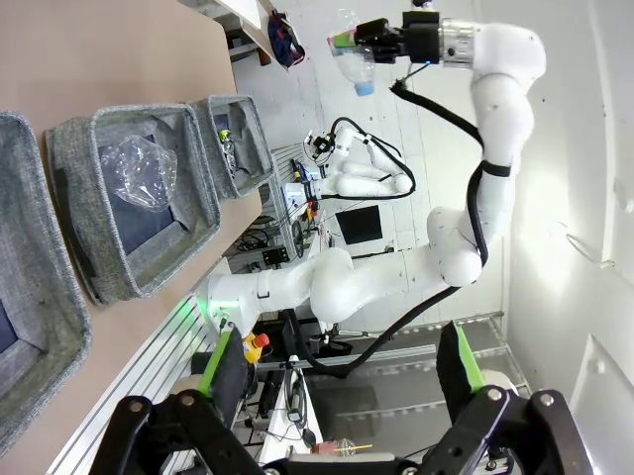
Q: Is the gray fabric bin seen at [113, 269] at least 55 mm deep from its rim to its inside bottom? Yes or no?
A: yes
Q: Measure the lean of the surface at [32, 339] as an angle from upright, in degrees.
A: 74
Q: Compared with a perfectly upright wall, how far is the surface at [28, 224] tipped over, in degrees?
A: 6
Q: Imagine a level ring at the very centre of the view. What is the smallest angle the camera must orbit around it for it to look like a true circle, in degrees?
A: 81
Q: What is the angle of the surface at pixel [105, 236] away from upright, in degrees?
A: 6
